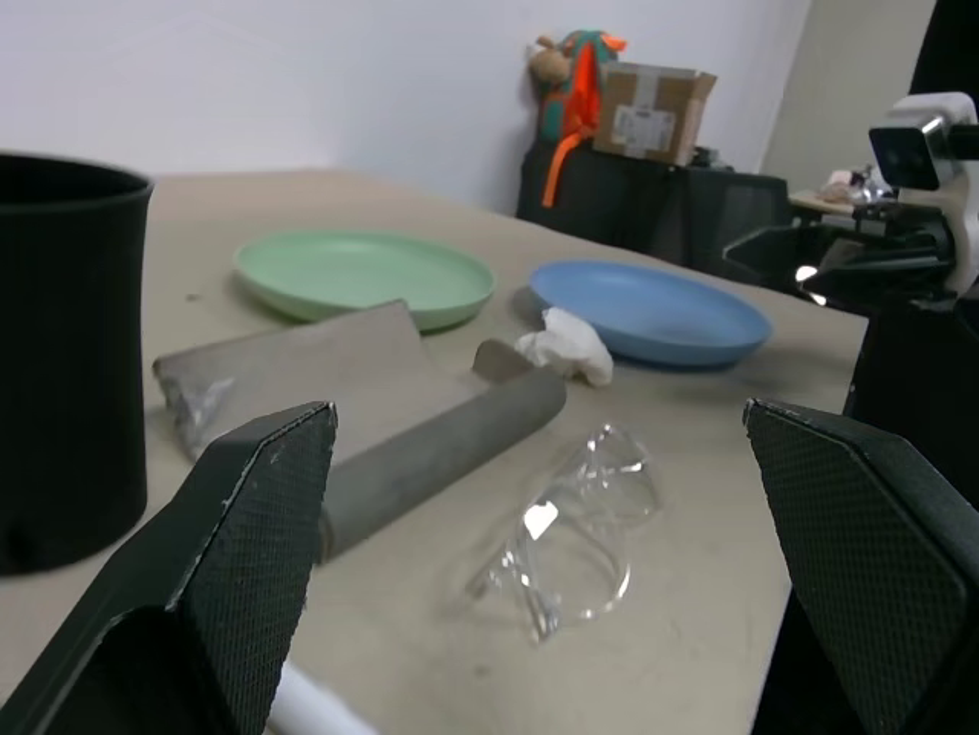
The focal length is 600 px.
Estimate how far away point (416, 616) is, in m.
0.167
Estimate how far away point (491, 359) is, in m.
0.294
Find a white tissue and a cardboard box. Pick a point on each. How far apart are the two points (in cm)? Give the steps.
White tissue: at (569, 345), depth ≈ 32.4 cm
Cardboard box: at (650, 115), depth ≈ 112.3 cm
Gap across the image ≈ 53.9 cm
Depth gap = 112.3 - 32.4 = 79.9 cm
Distance = √(gap across the image² + depth gap²) = √(53.9² + 79.9²) = 96.4 cm
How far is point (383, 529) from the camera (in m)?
0.198
